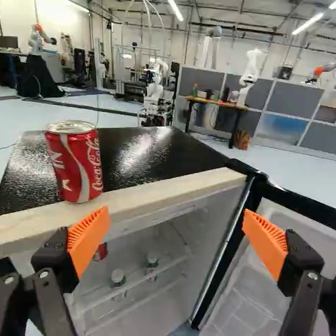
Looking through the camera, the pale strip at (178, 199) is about 29 centimeters away.
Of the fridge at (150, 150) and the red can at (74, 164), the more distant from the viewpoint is the fridge.
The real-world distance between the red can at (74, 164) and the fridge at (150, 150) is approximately 24 centimeters.
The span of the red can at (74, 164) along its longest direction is 11 centimeters.
